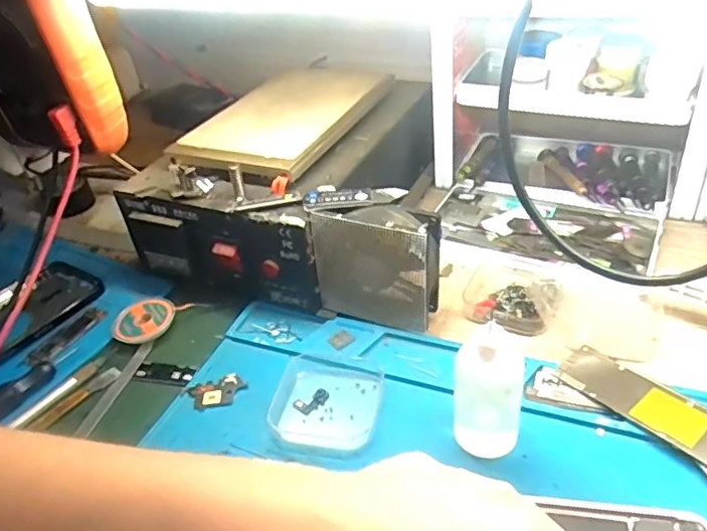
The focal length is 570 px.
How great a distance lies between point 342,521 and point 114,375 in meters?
0.29

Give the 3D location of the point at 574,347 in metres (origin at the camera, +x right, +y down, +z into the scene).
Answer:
(0.141, 0.052, 0.364)

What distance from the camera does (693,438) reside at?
30.2 cm

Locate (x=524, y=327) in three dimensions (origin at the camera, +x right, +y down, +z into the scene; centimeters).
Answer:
(11.6, 4.2, 39.0)

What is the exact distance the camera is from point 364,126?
0.46 m

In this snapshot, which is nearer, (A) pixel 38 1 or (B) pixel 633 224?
(A) pixel 38 1

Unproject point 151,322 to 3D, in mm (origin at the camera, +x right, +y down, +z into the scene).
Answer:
(-147, 41, 417)

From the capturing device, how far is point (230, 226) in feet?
1.29

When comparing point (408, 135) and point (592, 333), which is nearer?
point (592, 333)

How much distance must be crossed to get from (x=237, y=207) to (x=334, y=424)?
0.504ft

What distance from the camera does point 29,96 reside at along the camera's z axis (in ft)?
1.18

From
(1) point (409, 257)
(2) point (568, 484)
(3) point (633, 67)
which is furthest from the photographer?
(3) point (633, 67)

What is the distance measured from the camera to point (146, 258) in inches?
17.26

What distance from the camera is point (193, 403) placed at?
36.7cm

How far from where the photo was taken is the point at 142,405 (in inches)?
14.47

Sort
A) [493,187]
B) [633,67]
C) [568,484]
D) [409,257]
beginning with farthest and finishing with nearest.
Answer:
[493,187]
[633,67]
[409,257]
[568,484]

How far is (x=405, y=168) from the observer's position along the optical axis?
1.666ft

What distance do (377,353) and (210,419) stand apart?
0.374ft

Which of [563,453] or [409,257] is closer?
[563,453]

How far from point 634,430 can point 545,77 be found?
0.29 meters

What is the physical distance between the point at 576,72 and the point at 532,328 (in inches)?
8.83

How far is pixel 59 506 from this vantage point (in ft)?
0.45

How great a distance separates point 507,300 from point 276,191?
6.95 inches
